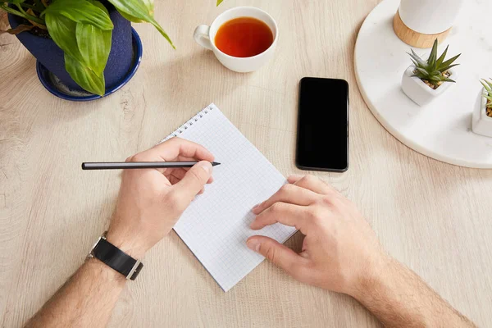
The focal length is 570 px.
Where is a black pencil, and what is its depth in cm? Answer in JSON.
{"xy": [141, 165], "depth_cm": 74.5}
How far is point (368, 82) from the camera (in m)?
0.844
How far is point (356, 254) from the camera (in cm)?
73.1
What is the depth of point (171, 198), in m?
0.743
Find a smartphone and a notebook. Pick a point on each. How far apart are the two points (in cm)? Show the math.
Smartphone: pixel (322, 125), depth ≈ 82.8 cm
Notebook: pixel (228, 198), depth ≈ 79.5 cm
Gap across the image ≈ 17.2 cm
Depth gap = 82.8 - 79.5 = 3.3 cm
Straight-line distance = sqrt(gap across the image^2 + depth gap^2) = sqrt(17.2^2 + 3.3^2) = 17.5 cm
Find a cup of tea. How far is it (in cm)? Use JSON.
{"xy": [240, 38], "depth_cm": 84.9}
